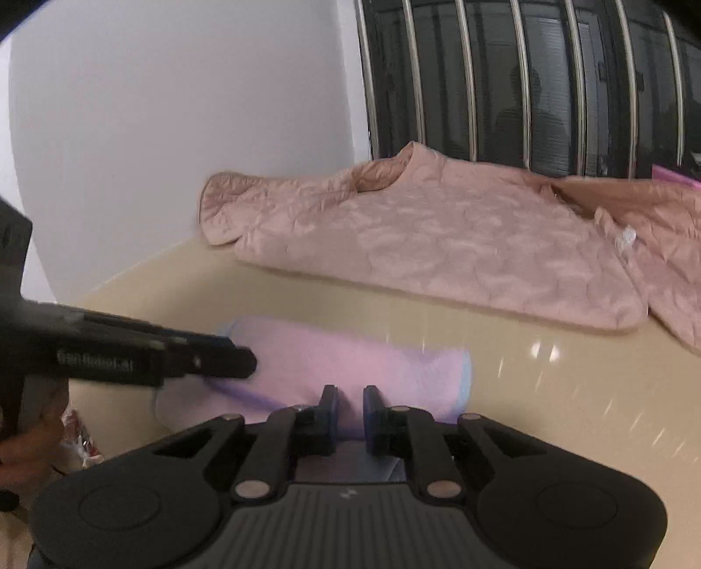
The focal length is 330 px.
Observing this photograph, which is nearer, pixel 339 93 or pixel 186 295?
pixel 186 295

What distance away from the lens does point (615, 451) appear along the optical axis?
12.9 centimetres

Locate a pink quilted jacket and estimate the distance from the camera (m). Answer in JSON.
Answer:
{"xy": [438, 245], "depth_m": 0.371}

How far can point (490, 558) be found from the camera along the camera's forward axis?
36mm

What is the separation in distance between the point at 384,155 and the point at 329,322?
0.724m

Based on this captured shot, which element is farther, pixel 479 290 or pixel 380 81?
pixel 380 81

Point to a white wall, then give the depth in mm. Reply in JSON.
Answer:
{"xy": [175, 131], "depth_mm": 466}

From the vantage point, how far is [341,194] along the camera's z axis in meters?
0.588

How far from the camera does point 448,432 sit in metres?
0.085

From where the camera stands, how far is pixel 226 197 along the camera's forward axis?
603 millimetres

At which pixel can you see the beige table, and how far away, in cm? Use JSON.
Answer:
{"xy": [570, 394], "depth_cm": 17.2}

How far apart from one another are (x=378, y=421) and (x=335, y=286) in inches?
9.12

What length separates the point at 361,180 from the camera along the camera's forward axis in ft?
2.137

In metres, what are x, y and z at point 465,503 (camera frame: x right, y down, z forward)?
(0.021, 0.034, 0.050)

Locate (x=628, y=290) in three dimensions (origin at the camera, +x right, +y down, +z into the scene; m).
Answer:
(0.279, -0.026, 0.239)

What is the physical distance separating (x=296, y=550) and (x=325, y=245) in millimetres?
380

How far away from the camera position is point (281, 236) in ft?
1.423

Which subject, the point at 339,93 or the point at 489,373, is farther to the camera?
the point at 339,93

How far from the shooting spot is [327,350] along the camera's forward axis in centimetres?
16.8

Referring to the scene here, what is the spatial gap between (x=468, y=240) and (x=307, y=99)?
0.641 metres

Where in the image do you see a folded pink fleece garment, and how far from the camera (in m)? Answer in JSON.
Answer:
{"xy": [351, 363], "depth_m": 0.160}
